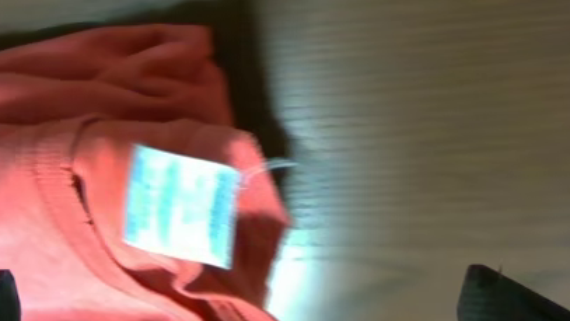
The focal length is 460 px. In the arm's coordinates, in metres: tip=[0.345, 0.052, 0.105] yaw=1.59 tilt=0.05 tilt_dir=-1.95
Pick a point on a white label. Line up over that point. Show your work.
White label: at (181, 188)
Where the gripper would land: (242, 185)
Error right in the picture ~ -0.019 m
Error up in the picture ~ -0.001 m
Picture right, in the arm's axes = (cos(yaw), sin(yaw)) = (cos(1.59), sin(1.59)) = (-0.019, 1.000)
Picture up, in the arm's axes = (-sin(yaw), cos(yaw)) = (-1.000, -0.019)
Move = error right * picture right + error up * picture up = -0.019 * (-0.019, 1.000) + (-0.001) * (-1.000, -0.019) = (0.001, -0.019) m
Goal = tip + move = (0.345, 0.052) + (0.001, -0.019) = (0.346, 0.033) m
Distance to move = sqrt(0.001**2 + (-0.019)**2) = 0.019 m
Lined up to begin with (within 0.02 m)? 0.019 < 0.02, so yes
